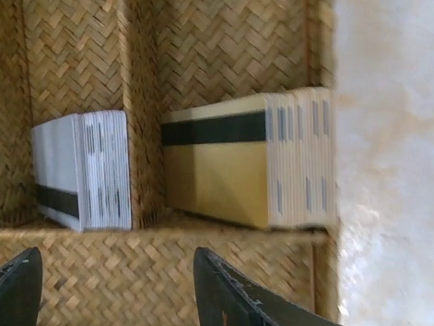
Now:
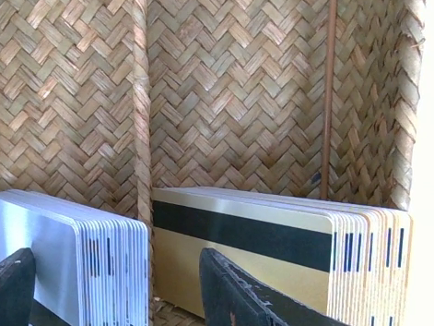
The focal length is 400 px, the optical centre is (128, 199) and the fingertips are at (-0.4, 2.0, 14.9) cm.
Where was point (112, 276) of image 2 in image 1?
[103, 152]
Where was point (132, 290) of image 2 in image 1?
[117, 162]
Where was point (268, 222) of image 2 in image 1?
[225, 115]
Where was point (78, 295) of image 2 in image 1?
[78, 168]
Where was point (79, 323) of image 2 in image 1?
[80, 188]
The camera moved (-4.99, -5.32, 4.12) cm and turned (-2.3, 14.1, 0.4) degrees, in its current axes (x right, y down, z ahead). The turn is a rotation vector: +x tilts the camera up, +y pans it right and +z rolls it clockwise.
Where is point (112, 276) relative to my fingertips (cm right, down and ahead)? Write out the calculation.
Same point in image 1: (103, 152)
Lens distortion: small
Corrected for the turn = (103, 152) rotated by (2.3, -14.1, -0.4) degrees = (0, 133)
Parallax in y = 133 - 276 = -143 px
Pixels from centre = 133 - 199 = -66 px
Depth = (focal length * move down - pixels from centre * move ahead) / parallax = (400 * (-5.32) - (-66) * 4.12) / (-143) = (-2128 - (-271.92)) / (-143) = -1856.08 / (-143) = 13.0 cm
Right of the camera = (x - centre x) * depth / focal length = (112 - 128) * 13.0 / 400 = -0.5 cm
Down from the camera = (y - centre y) * depth / focal length = (276 - 199) * 13.0 / 400 = 2.5 cm
From the fingertips = (right, down, depth) - fingertips = (-0.5, 2.5, 13.0) - (-0.4, 2.0, 14.9) = (-0.1, 0.5, -1.9) cm
Between the fingers? maybe
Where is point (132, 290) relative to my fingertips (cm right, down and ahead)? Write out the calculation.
Same point in image 1: (117, 162)
Lens distortion: small
Corrected for the turn = (117, 162) rotated by (2.3, -14.1, -0.4) degrees = (15, 144)
Parallax in y = 144 - 290 = -146 px
Pixels from centre = 144 - 199 = -55 px
Depth = (focal length * move down - pixels from centre * move ahead) / parallax = (400 * (-5.32) - (-55) * 4.12) / (-146) = (-2128 - (-226.6)) / (-146) = -1901.4 / (-146) = 13.0 cm
Right of the camera = (x - centre x) * depth / focal length = (132 - 128) * 13.0 / 400 = 0.1 cm
Down from the camera = (y - centre y) * depth / focal length = (290 - 199) * 13.0 / 400 = 3.0 cm
From the fingertips = (right, down, depth) - fingertips = (0.1, 3.0, 13.0) - (-0.4, 2.0, 14.9) = (0.5, 1.0, -1.9) cm
Between the fingers? yes
